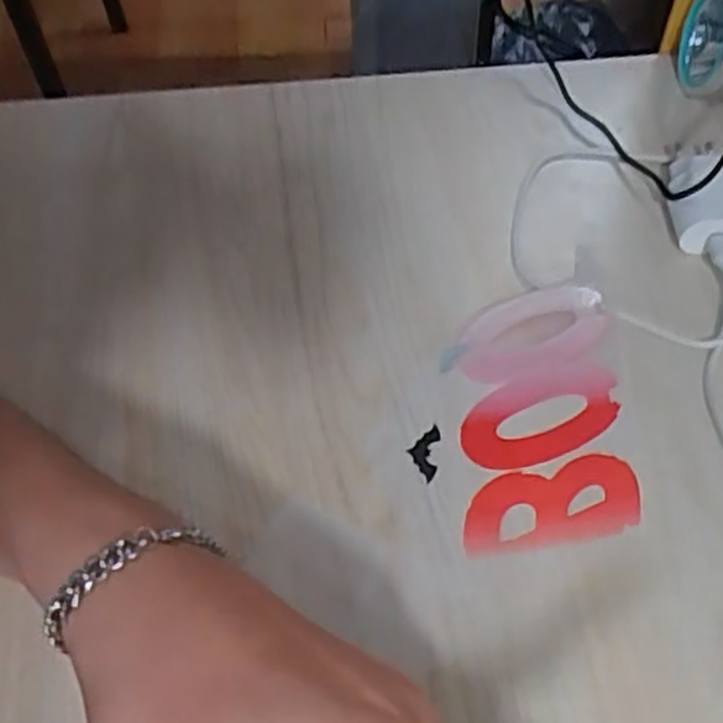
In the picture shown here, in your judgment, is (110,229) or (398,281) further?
(110,229)

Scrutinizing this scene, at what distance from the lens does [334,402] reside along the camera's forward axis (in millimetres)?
381

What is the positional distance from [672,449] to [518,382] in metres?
0.080

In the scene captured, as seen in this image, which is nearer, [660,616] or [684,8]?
[660,616]

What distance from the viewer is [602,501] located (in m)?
0.343

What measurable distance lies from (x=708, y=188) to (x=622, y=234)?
0.162 feet

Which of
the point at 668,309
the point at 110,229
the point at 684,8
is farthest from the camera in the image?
the point at 684,8

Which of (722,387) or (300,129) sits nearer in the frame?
(722,387)

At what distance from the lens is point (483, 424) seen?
369 mm

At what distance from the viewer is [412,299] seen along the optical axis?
15.96 inches

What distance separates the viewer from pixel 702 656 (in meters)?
0.297

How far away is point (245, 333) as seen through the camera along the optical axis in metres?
0.407

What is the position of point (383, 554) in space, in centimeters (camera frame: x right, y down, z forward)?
(1.1, 8.4, 33.0)

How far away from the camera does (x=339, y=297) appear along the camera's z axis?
0.411 metres

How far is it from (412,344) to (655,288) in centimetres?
13.4

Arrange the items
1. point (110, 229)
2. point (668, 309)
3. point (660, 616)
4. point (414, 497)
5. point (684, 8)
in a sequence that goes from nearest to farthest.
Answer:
point (660, 616), point (414, 497), point (668, 309), point (110, 229), point (684, 8)

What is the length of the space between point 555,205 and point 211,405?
221mm

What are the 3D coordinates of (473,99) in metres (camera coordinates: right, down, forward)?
(0.071, -0.150, 0.506)

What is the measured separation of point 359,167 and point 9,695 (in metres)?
0.325

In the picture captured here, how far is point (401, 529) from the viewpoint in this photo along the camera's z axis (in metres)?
0.337

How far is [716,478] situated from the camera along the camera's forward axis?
34.5cm

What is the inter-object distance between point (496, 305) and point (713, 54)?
0.235 metres

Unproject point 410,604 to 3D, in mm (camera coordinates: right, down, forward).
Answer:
(21, 102, 315)
